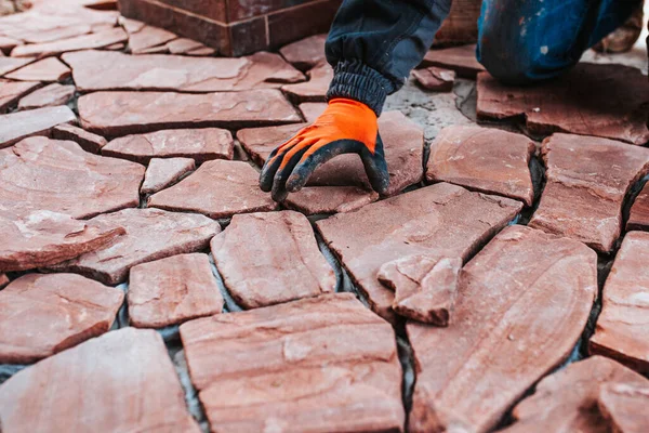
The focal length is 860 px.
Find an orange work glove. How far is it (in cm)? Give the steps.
Pixel: (325, 146)
Opposite edges: (260, 178), (378, 128)
Apparent size = sqrt((378 - 260)**2 + (178 - 128)**2) = 128 px
True size ~ 18.2 cm
Depth = focal length * true size / apparent size = 860 * 18.2 / 128 = 122.3 cm
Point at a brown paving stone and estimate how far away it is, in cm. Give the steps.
Pixel: (177, 71)
Opposite edges: (63, 58), (301, 74)
Apparent size = sqrt((301 - 63)**2 + (74 - 58)**2) = 239 px
True size ~ 45.5 cm
Depth = focal length * true size / apparent size = 860 * 45.5 / 239 = 163.7 cm
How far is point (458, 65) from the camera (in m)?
1.680
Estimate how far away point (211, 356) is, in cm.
97.8
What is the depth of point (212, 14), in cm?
170.7
